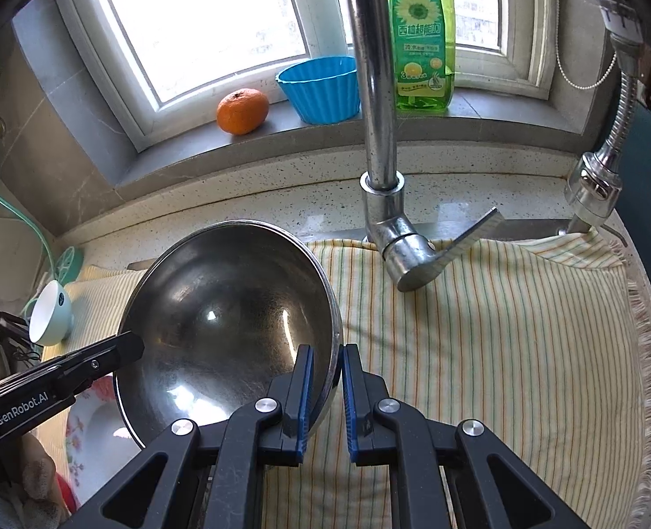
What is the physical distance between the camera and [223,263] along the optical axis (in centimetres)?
17.0

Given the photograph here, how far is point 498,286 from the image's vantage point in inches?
8.41

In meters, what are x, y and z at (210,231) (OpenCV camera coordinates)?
(-0.072, -0.021, 0.161)

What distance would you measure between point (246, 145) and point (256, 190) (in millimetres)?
73

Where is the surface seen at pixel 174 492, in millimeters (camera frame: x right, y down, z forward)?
(-35, 51, 38)

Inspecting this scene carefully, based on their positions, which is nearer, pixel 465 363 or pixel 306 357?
pixel 306 357

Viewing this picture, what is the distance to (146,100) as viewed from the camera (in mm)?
355

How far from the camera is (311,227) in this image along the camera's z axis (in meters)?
0.34

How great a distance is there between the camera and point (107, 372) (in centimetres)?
11.1

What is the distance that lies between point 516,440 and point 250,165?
433 millimetres

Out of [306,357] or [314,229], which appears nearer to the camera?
[306,357]

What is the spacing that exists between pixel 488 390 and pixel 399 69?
342 millimetres

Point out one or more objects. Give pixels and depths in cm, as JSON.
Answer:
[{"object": "tap", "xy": [378, 107], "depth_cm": 14.8}]

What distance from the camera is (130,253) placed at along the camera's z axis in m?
0.40

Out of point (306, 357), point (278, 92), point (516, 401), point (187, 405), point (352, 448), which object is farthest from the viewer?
point (278, 92)

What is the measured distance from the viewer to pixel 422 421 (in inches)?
2.66

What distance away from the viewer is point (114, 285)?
1.037 ft

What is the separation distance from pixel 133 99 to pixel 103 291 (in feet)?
1.14
